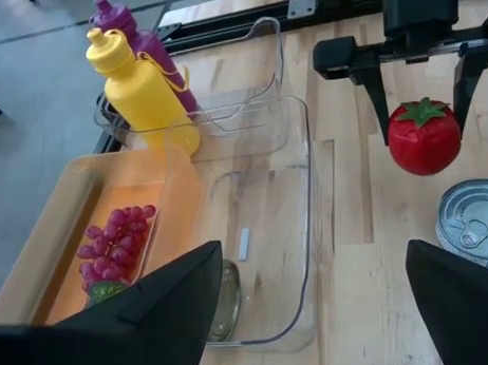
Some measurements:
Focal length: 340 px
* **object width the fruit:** 60 mm.
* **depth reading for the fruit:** 289 mm.
